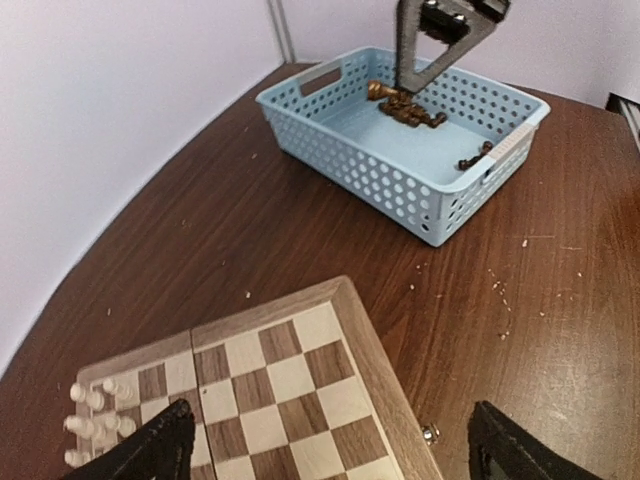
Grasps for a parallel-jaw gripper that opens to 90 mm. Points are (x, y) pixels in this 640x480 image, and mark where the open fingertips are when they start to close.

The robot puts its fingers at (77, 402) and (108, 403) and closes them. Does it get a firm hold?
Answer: Yes

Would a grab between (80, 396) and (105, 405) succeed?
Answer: Yes

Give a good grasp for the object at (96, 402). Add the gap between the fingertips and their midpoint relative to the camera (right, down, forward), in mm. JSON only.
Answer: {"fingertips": [[75, 404], [111, 395]], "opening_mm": 49, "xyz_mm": [-208, 133, 227]}

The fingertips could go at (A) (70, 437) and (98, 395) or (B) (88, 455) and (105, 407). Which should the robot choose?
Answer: B

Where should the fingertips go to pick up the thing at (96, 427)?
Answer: [[80, 450], [108, 407]]

